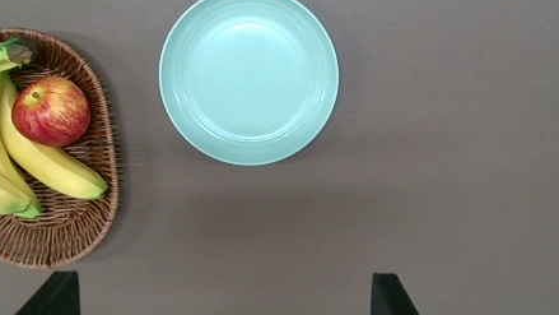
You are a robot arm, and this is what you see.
[request] Swinging the camera right or left would put the red apple closer to the centre of view. Which is it?
[reply] Left
[request] If a list named the pale mint-green plate at (248, 75) as the bulky one and the red apple as the compact one, would the list contain an error?
[reply] No
